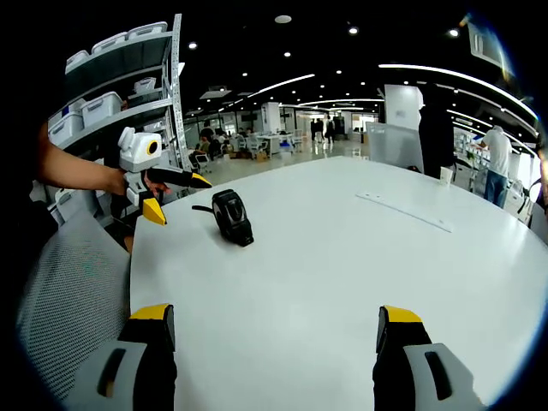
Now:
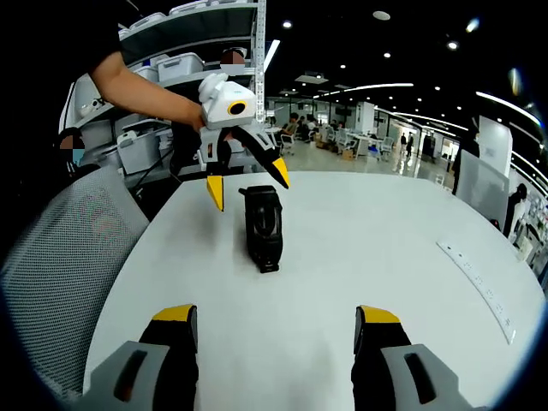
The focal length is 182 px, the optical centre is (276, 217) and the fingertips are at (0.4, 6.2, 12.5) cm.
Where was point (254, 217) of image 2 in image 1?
[228, 209]
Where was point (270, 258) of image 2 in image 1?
[245, 234]
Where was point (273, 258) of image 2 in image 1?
[247, 234]
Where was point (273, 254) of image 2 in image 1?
[246, 231]
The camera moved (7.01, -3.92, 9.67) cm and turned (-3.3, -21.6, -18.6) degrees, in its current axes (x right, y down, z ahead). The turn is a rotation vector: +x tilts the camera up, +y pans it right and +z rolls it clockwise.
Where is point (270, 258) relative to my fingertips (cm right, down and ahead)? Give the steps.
Same point in image 1: (245, 234)
Lens distortion: small
Corrected for the turn = (245, 234) rotated by (3.3, 21.6, 18.6) degrees = (311, 224)
Disparity in x = 311 - 270 = 41 px
Pixels from centre = 311 - 276 = 35 px
Depth = (focal length · move right - pixels from centre · move ahead) / disparity = (182 · 7.01 - 35 · 9.67) / 41 = (1275.82 - 338.45) / 41 = 937.37 / 41 = 22.9 cm
Right of the camera = (x - centre x) · depth / focal length = (270 - 276) · 22.9 / 182 = -0.8 cm
Down from the camera = (y - centre y) · depth / focal length = (258 - 217) · 22.9 / 182 = 5.2 cm
From the fingertips = (right, down, depth) - fingertips = (-0.8, 5.2, 22.9) - (0.4, 6.2, 12.5) = (-1.2, -1.0, 10.4) cm
Between the fingers? no
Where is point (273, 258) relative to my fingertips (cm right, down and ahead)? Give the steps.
Same point in image 1: (247, 234)
Lens distortion: small
Corrected for the turn = (247, 234) rotated by (3.3, 21.6, 18.6) degrees = (313, 225)
Disparity in x = 313 - 273 = 40 px
Pixels from centre = 313 - 276 = 37 px
Depth = (focal length · move right - pixels from centre · move ahead) / disparity = (182 · 7.01 - 37 · 9.67) / 40 = (1275.82 - 357.79) / 40 = 918.03 / 40 = 23.0 cm
Right of the camera = (x - centre x) · depth / focal length = (273 - 276) · 23.0 / 182 = -0.4 cm
Down from the camera = (y - centre y) · depth / focal length = (258 - 217) · 23.0 / 182 = 5.2 cm
From the fingertips = (right, down, depth) - fingertips = (-0.4, 5.2, 23.0) - (0.4, 6.2, 12.5) = (-0.8, -1.0, 10.5) cm
Between the fingers? no
